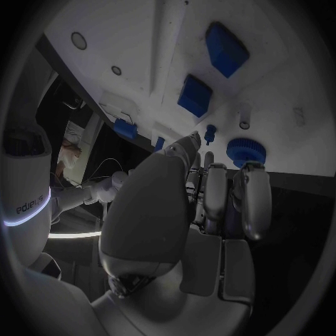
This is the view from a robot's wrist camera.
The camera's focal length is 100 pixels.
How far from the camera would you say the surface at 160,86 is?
~9.0 cm
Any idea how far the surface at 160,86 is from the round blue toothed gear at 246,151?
~12.4 cm
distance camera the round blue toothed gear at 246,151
~10.0 cm
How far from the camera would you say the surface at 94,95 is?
~15.0 cm
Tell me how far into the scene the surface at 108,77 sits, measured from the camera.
~8.4 cm
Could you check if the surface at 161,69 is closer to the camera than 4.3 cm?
No
